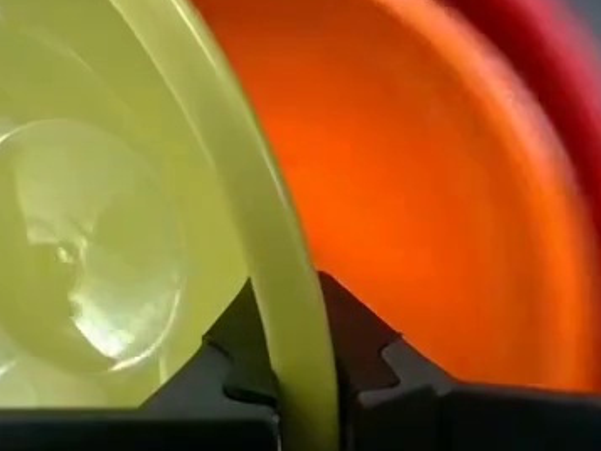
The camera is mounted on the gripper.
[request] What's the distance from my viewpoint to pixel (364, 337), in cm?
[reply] The depth is 7.8 centimetres.
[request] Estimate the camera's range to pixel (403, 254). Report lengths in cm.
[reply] Depth: 17.4 centimetres.
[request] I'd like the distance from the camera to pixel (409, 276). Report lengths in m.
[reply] Looks like 0.173 metres.
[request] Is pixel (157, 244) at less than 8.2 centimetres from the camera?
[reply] No.
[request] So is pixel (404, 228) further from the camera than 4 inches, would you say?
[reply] Yes.
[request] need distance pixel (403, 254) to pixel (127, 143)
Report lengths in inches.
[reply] Roughly 3.6 inches.
